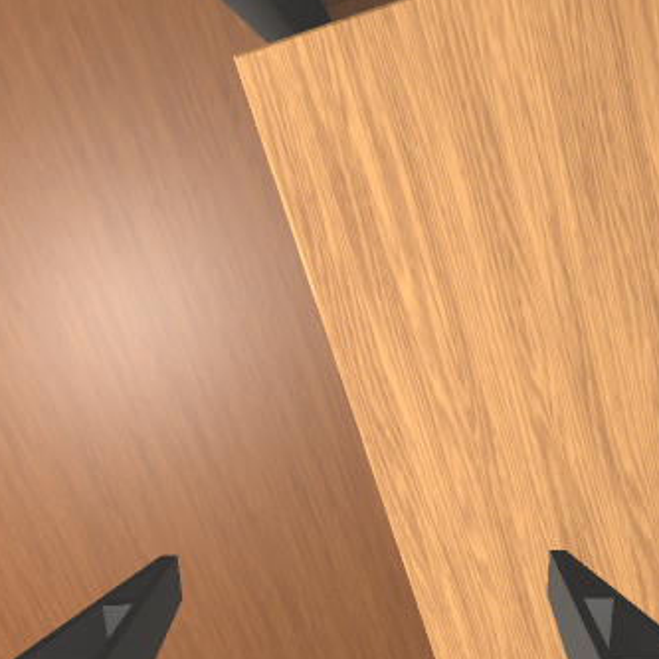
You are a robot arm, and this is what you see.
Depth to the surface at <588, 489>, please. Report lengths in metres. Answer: about 0.446 meters
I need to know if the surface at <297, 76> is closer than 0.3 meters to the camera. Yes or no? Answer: no
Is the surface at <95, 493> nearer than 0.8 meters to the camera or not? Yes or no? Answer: no
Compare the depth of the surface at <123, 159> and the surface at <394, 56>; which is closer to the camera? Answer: the surface at <394, 56>
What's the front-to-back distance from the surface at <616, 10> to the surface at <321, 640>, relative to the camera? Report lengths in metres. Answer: about 1.091 meters
